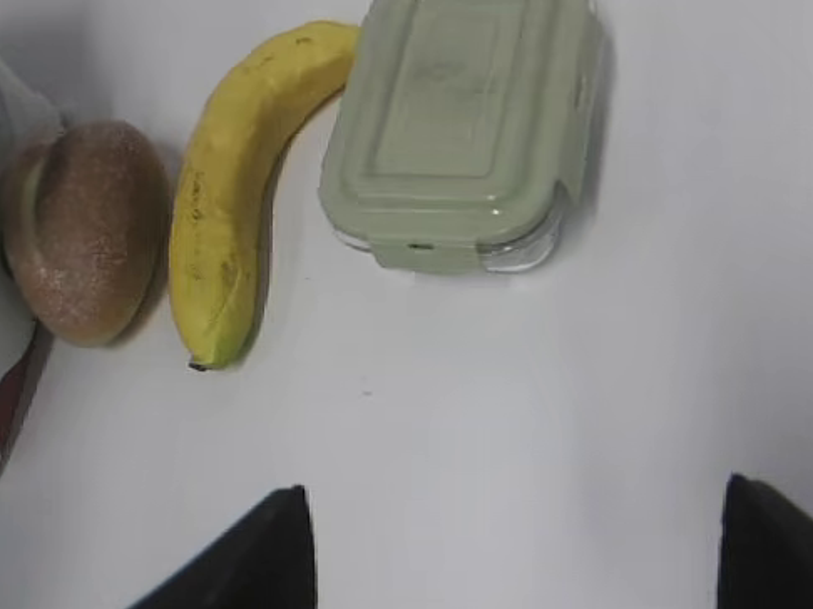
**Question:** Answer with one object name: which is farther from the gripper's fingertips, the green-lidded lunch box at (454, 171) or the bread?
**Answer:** bread

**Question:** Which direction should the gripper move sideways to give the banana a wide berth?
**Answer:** right

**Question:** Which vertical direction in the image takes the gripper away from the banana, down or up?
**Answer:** down

